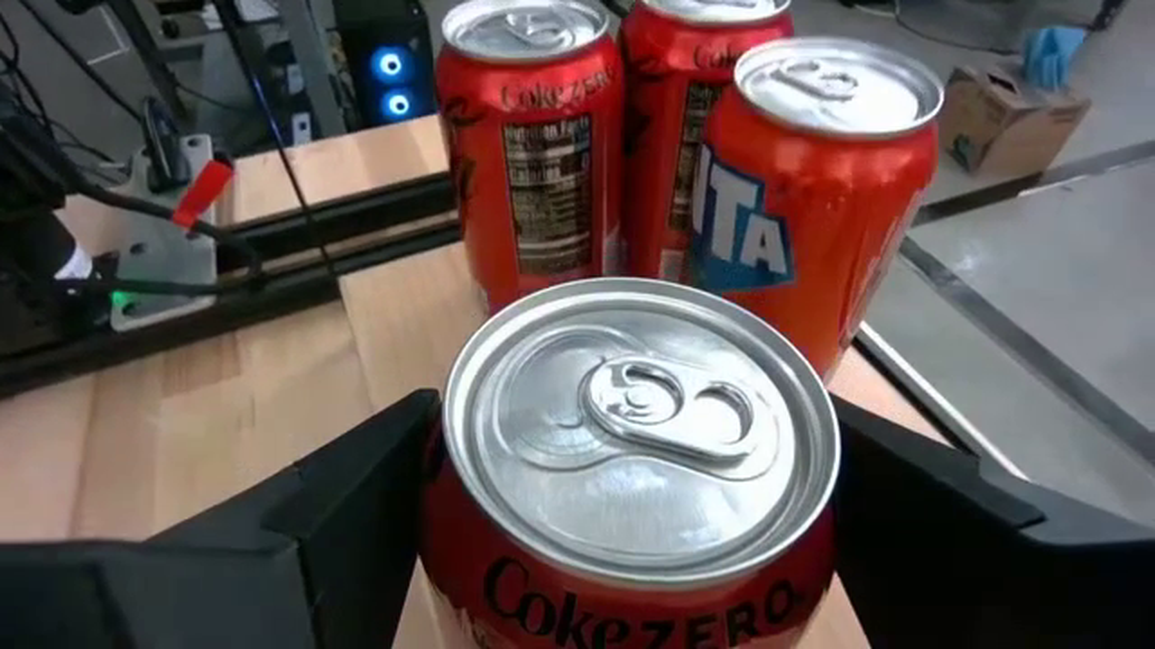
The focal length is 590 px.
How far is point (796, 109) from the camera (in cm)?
15.0
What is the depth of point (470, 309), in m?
0.268
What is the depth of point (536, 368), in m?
0.087
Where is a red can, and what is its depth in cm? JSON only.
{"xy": [820, 150], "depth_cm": 14.4}
